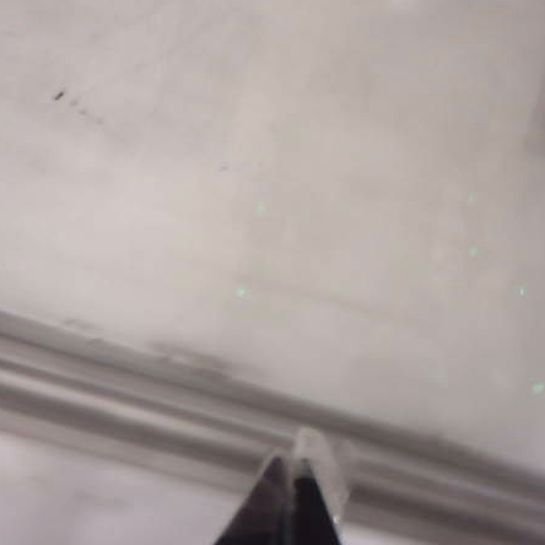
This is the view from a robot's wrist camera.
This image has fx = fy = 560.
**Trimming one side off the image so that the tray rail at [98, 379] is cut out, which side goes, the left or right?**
left

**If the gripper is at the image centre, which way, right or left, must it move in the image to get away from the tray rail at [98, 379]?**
right

